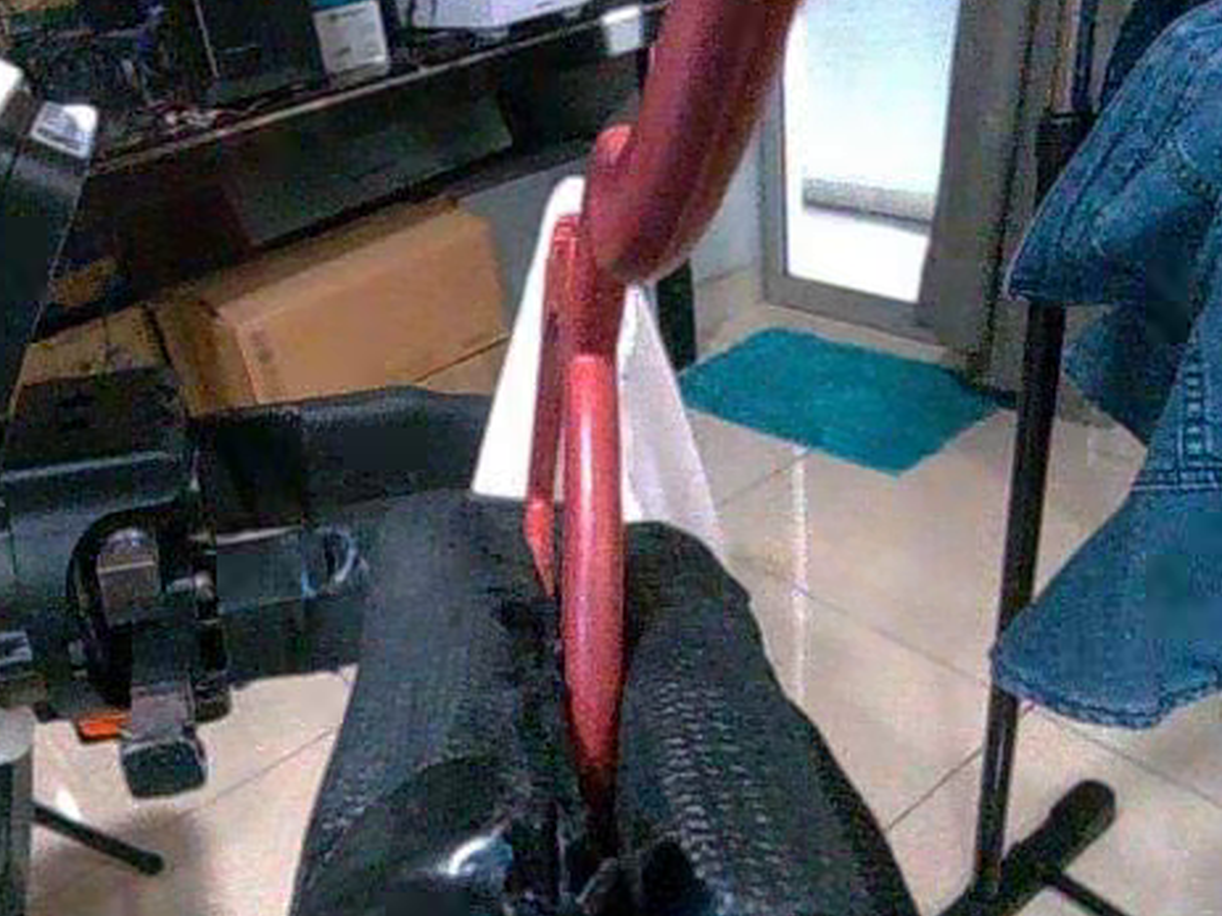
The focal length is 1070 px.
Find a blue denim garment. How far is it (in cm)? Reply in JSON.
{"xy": [1183, 603], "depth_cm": 49.0}
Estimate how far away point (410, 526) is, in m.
0.08
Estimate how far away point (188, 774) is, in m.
0.17
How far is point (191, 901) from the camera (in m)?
1.07
